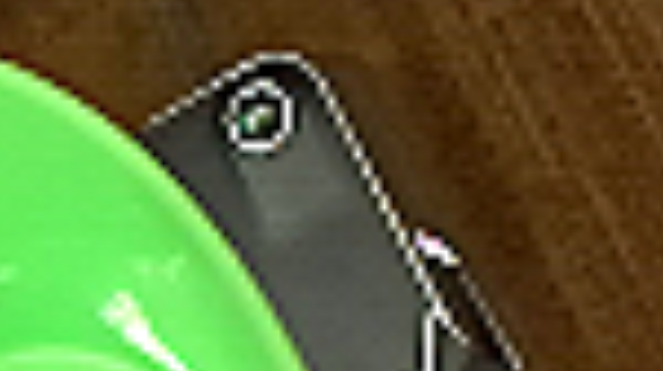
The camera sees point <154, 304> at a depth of 167 mm.
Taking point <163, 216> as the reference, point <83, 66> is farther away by 876 mm.
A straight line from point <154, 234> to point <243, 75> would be 506 mm long.
